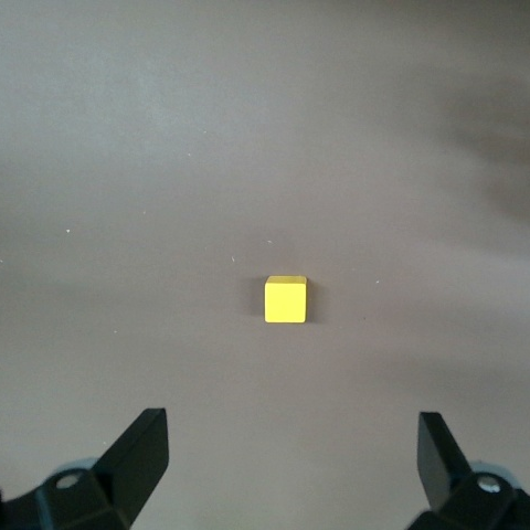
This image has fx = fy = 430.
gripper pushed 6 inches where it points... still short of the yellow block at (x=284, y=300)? yep
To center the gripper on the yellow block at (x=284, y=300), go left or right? left
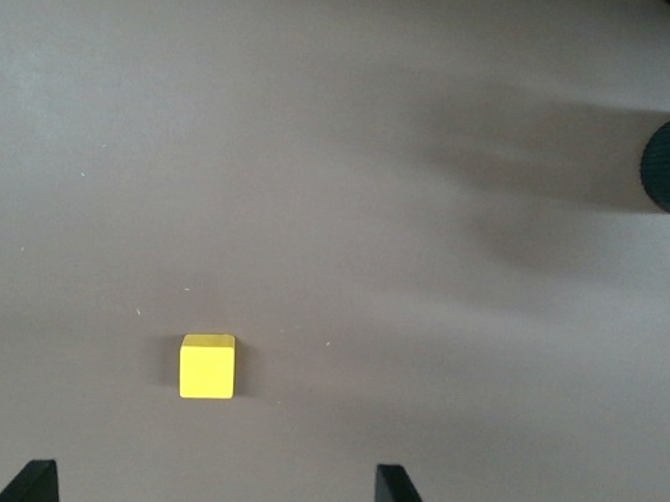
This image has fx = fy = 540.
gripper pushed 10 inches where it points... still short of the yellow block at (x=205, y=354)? yep
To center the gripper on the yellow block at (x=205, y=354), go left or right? left
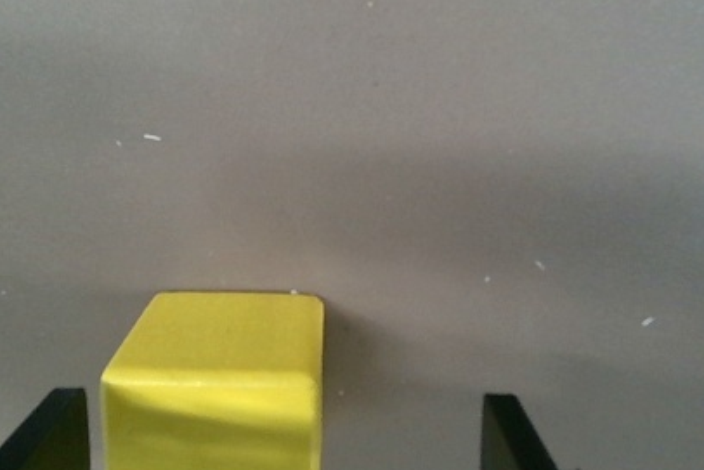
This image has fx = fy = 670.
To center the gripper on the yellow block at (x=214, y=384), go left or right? left
